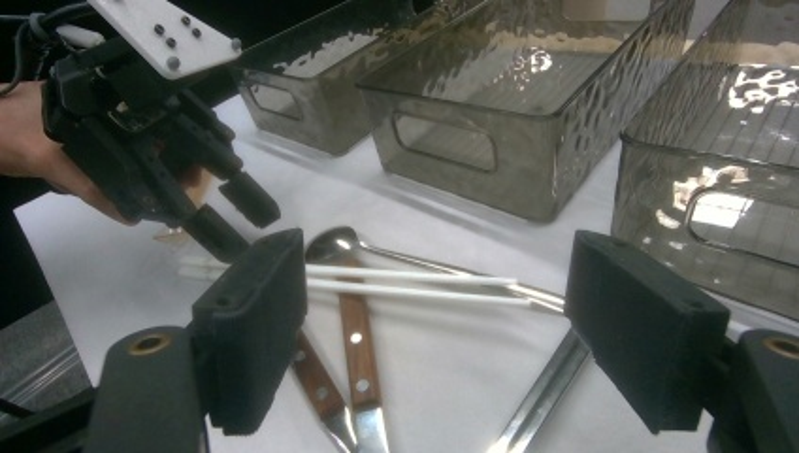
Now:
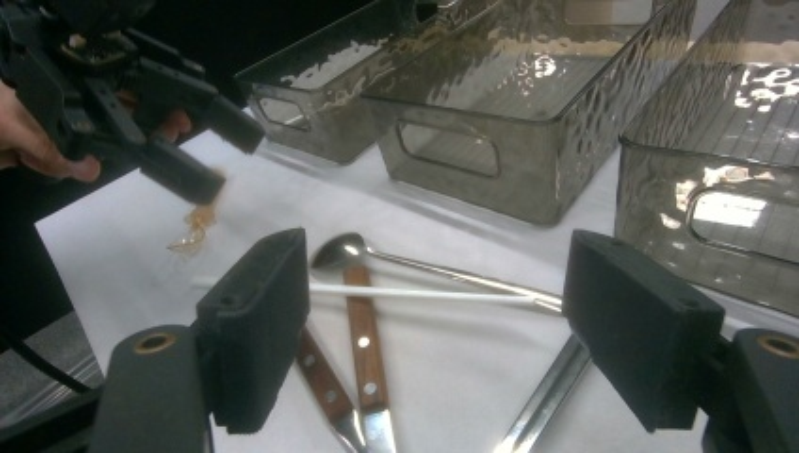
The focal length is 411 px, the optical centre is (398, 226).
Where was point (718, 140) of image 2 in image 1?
[714, 140]
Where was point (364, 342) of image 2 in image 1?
[356, 338]
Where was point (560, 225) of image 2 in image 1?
[556, 222]
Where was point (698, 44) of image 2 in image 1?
[698, 42]
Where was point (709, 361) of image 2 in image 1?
on the gripper
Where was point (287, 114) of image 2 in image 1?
[279, 102]
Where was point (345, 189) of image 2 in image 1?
[338, 181]
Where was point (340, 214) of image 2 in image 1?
[332, 206]
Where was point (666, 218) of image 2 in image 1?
[663, 216]
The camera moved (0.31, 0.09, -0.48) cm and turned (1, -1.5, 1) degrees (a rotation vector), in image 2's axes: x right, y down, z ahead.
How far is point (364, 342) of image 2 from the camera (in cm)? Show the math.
Same point in image 1: (356, 338)
Lens distortion: small
With the camera's turn undone = (356, 338) rotated by (-1, 1.5, -1) degrees = (369, 346)
Shift in x = 369 − 364 = 5 px, too small to triangulate
Estimated depth ≈ 21.9 cm
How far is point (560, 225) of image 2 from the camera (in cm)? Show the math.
Same point in image 1: (556, 222)
Lens distortion: small
With the camera's turn undone = (556, 222) rotated by (-1, 1.5, -1) degrees = (568, 226)
Shift in x = 568 − 560 = 8 px, too small to triangulate
Estimated depth ≈ 26.1 cm
